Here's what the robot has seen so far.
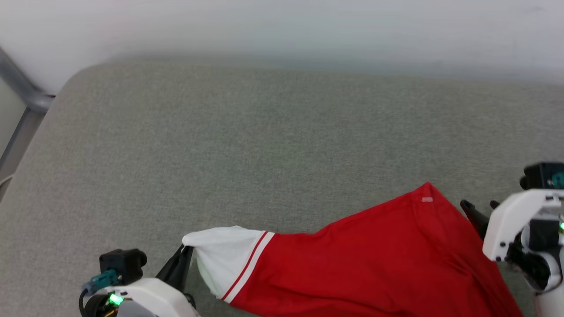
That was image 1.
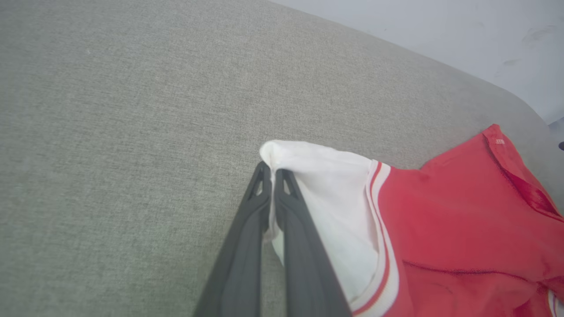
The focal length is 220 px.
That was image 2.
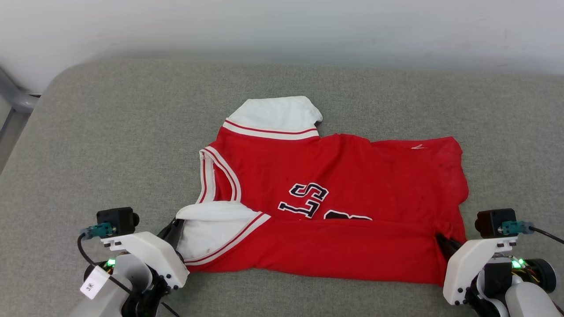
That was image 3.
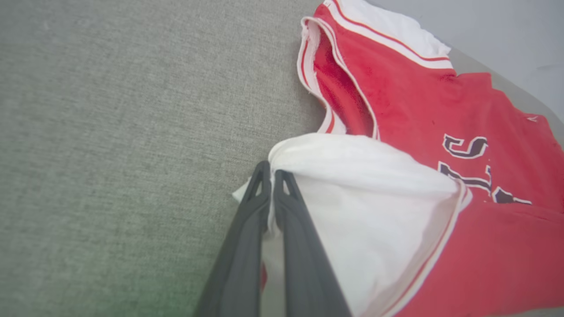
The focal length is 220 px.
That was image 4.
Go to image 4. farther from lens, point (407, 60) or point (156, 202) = Point (407, 60).
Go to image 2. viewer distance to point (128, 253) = 13 centimetres.
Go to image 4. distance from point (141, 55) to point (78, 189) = 9 centimetres.
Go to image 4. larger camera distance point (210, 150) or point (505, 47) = Point (505, 47).
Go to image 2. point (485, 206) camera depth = 23 centimetres.
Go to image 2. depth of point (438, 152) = 25 centimetres.
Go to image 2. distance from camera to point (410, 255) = 17 centimetres.
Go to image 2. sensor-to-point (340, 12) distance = 54 centimetres.
